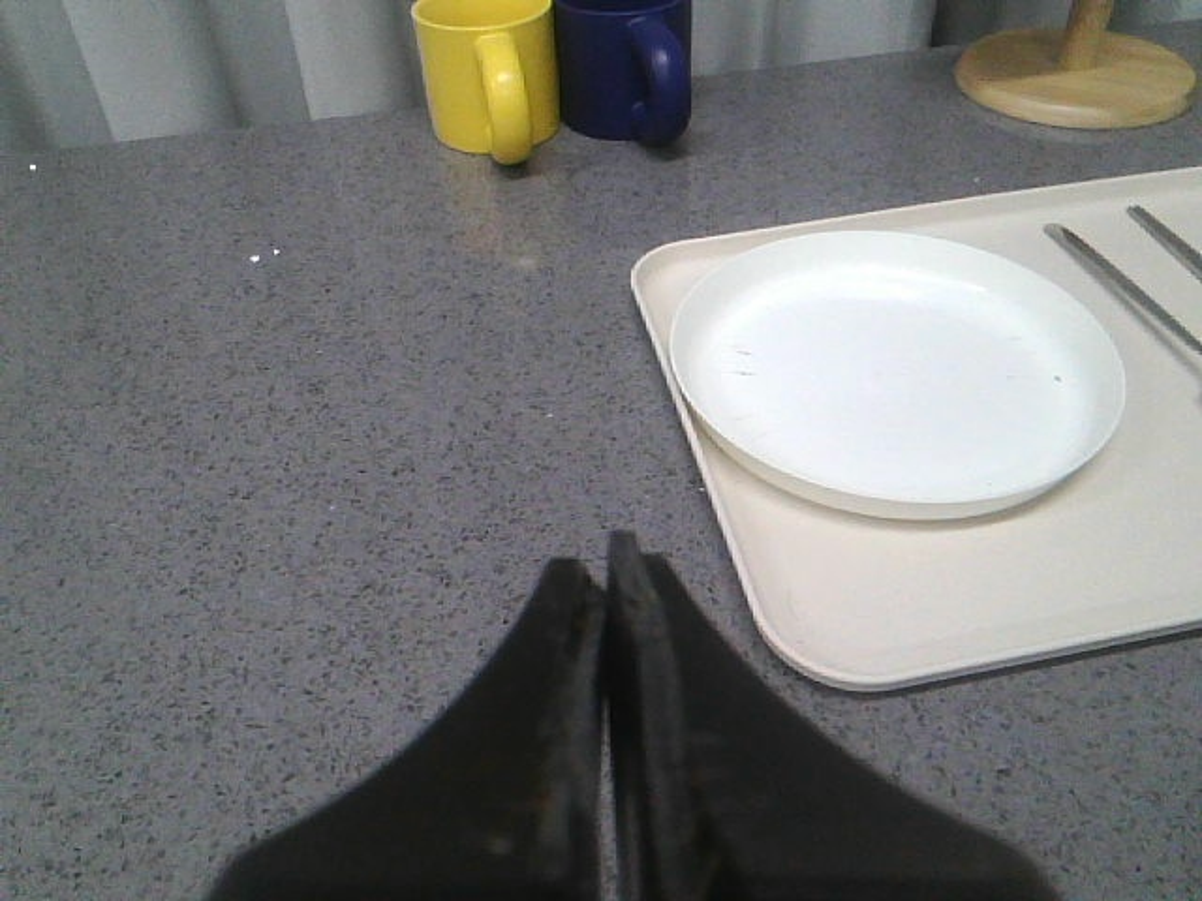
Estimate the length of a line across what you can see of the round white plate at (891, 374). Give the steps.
True size ≈ 18.3 cm
Edge pixels: (671, 330), (1119, 419)
Size in pixels = √((1119 − 671)² + (419 − 330)²) = 457 px
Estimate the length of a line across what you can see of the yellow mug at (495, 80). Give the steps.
True size ≈ 8.3 cm
Edge pixels: (424, 84), (556, 78)
Size in pixels = √((556 − 424)² + (84 − 78)²) = 132 px
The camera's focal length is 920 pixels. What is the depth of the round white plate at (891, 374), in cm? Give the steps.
Distance = focal length × true size / size in pixels = 920 × 18.3 / 457 = 36.8 cm
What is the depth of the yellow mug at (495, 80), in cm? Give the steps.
Distance = focal length × true size / size in pixels = 920 × 8.3 / 132 = 57.8 cm
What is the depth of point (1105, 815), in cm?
26.2
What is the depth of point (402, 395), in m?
0.42
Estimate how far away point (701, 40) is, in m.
0.68
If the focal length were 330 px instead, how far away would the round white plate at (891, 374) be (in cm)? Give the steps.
Distance = focal length × true size / size in pixels = 330 × 18.3 / 457 = 13.2 cm
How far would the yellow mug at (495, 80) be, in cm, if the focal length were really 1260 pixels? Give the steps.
Distance = focal length × true size / size in pixels = 1260 × 8.3 / 132 = 79.2 cm
